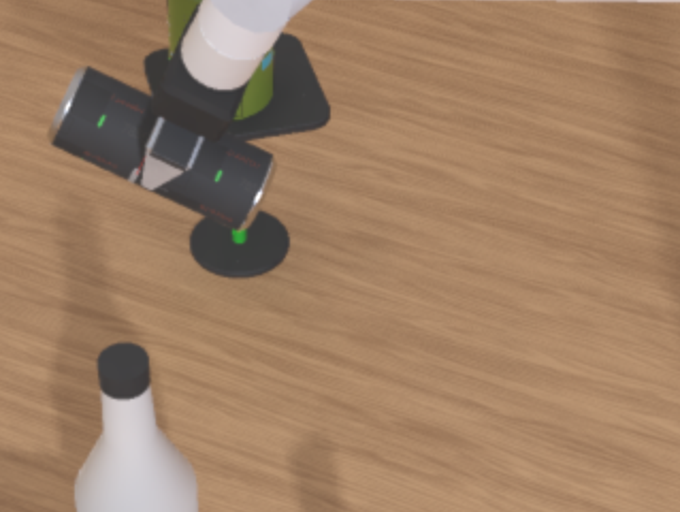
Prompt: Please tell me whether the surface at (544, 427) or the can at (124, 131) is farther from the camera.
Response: The surface at (544, 427)

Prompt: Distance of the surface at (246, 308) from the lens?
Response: 4.5 ft

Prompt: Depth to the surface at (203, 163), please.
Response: 3.2 ft

